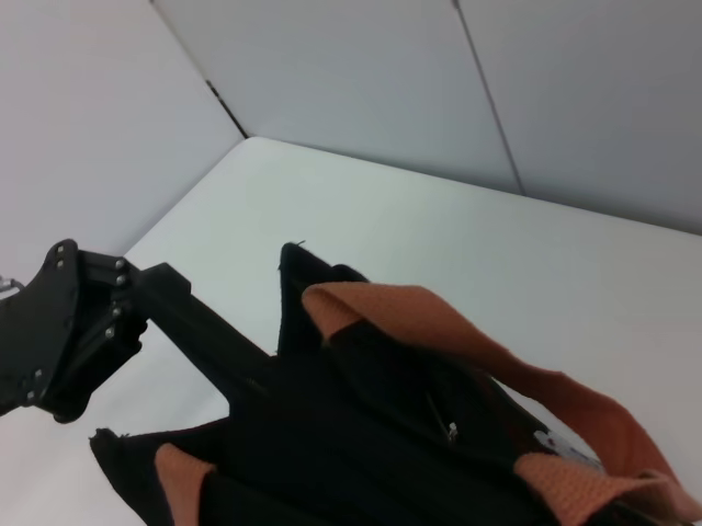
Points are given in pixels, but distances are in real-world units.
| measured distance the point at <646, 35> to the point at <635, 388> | 8.1 in. |
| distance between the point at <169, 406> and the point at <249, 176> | 12.8 in. |
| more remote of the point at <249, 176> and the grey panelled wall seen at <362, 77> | The point at <249, 176>. |
